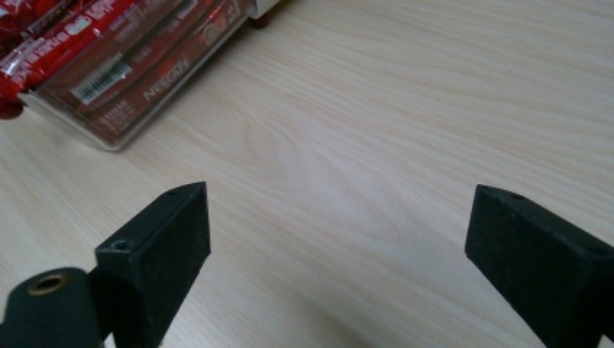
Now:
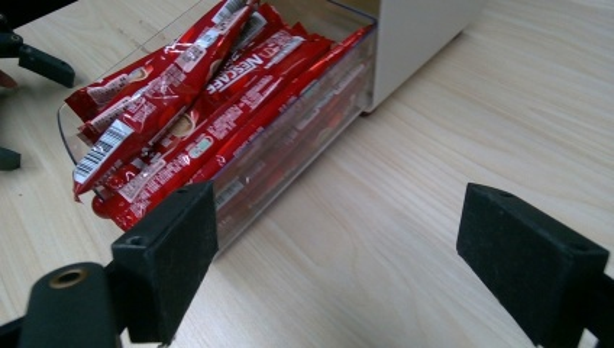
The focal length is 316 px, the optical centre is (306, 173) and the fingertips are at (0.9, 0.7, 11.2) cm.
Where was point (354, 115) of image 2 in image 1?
[241, 19]
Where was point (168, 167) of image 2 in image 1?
[47, 42]
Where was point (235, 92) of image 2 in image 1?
out of view
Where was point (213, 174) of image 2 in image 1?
[90, 42]
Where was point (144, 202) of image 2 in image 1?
[24, 70]
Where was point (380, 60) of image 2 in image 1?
out of view
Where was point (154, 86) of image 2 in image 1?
out of view
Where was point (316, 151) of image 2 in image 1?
[207, 50]
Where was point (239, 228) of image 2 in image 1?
[140, 121]
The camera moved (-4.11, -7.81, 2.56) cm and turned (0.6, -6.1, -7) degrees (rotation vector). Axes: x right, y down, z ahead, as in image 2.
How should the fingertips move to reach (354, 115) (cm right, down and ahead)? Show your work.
Match in image 1: (241, 19)
Lens distortion: small
Corrected for the turn = (241, 19) rotated by (-0.6, 6.1, 7) degrees = (294, 20)
Parallax in y = 20 - 115 = -95 px
Pixels from centre = 20 - 173 = -153 px
Depth = (focal length * move down - pixels from centre * move ahead) / parallax = (316 * (-7.81) - (-153) * 2.56) / (-95) = (-2467.96 - (-391.68)) / (-95) = -2076.28 / (-95) = 21.9 cm
Right of the camera = (x - centre x) * depth / focal length = (354 - 306) * 21.9 / 316 = 3.3 cm
Down from the camera = (y - centre y) * depth / focal length = (115 - 173) * 21.9 / 316 = -4.0 cm
From the fingertips = (right, down, depth) - fingertips = (3.3, -4.0, 21.9) - (0.9, 0.7, 11.2) = (2.4, -4.7, 10.7) cm
Between the fingers? no
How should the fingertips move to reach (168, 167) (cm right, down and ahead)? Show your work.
Match in image 1: (47, 42)
Lens distortion: small
Corrected for the turn = (47, 42) rotated by (-0.6, 6.1, 7) degrees = (116, 29)
Parallax in y = 29 - 167 = -138 px
Pixels from centre = 29 - 173 = -144 px
Depth = (focal length * move down - pixels from centre * move ahead) / parallax = (316 * (-7.81) - (-144) * 2.56) / (-138) = (-2467.96 - (-368.64)) / (-138) = -2099.32 / (-138) = 15.2 cm
Right of the camera = (x - centre x) * depth / focal length = (168 - 306) * 15.2 / 316 = -6.6 cm
Down from the camera = (y - centre y) * depth / focal length = (167 - 173) * 15.2 / 316 = -0.3 cm
From the fingertips = (right, down, depth) - fingertips = (-6.6, -0.3, 15.2) - (0.9, 0.7, 11.2) = (-7.5, -1.0, 4.0) cm
Between the fingers? no
